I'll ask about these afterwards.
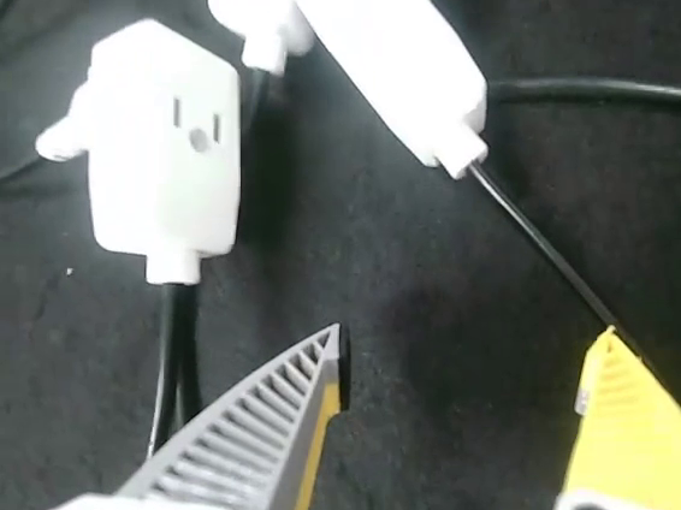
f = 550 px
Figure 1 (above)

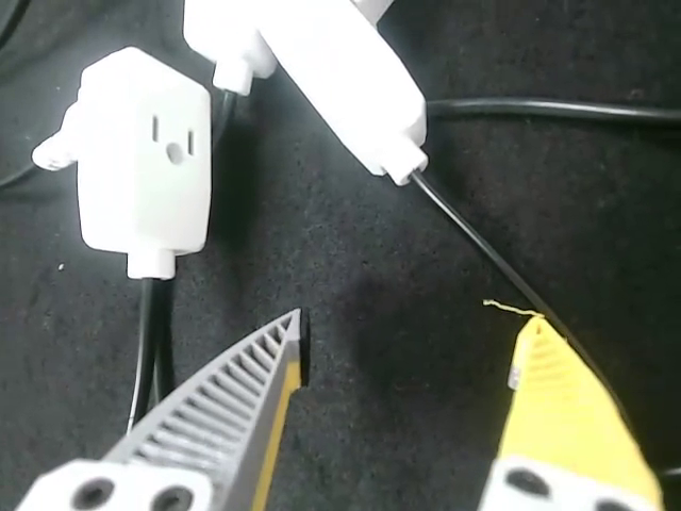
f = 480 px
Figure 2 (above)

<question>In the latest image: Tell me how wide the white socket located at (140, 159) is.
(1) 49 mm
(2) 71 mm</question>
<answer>1</answer>
